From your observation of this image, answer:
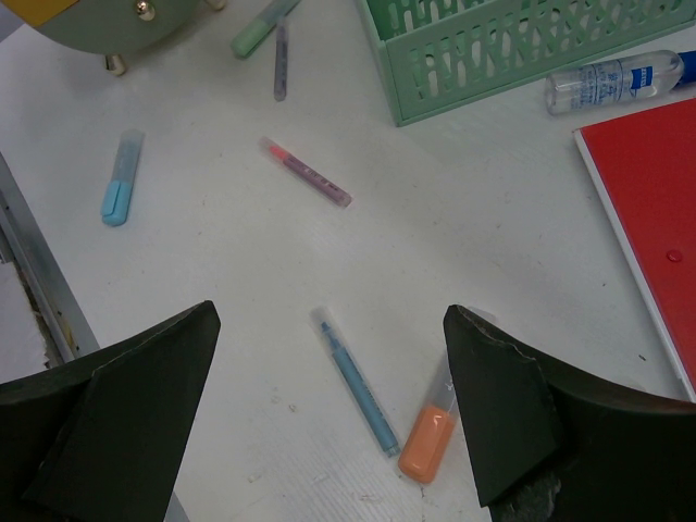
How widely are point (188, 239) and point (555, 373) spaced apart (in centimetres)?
37.2

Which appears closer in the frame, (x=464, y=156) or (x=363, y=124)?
(x=464, y=156)

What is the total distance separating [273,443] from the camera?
0.306 meters

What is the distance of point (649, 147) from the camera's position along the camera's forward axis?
298mm

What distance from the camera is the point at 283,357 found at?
1.082ft

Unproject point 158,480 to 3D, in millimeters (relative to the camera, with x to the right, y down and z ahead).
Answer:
(-48, 53, 105)

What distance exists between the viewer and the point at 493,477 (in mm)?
104

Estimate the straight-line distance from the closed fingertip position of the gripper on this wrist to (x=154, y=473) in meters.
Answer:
0.071

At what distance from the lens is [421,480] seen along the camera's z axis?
10.35 inches

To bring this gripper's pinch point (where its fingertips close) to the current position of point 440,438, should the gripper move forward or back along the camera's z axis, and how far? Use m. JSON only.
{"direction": "forward", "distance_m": 0.117}

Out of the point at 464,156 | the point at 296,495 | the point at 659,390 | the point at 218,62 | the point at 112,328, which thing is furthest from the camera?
the point at 218,62

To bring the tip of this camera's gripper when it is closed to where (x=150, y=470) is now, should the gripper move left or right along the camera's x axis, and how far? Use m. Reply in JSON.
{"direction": "left", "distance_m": 0.041}

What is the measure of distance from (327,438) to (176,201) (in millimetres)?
276

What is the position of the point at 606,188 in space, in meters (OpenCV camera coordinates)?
(0.180, -0.055, 0.295)

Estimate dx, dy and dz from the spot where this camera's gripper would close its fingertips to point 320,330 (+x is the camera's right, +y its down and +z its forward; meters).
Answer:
(-0.016, 0.032, 0.181)

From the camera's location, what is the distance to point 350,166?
0.384 m

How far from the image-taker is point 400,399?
294mm

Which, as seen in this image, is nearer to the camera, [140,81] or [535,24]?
[535,24]

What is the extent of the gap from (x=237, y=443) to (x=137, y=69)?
0.478 m

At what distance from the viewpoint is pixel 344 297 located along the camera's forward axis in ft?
1.102

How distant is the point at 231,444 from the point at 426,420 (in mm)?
147

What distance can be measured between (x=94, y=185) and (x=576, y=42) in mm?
494

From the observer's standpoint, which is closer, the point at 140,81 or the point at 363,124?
the point at 363,124

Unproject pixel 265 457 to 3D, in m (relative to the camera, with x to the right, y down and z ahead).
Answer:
(-0.059, 0.136, 0.304)

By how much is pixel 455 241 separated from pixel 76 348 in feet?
1.176

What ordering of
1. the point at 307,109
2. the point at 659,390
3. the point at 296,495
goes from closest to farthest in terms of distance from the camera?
the point at 659,390, the point at 296,495, the point at 307,109

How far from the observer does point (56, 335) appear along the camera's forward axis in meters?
0.407
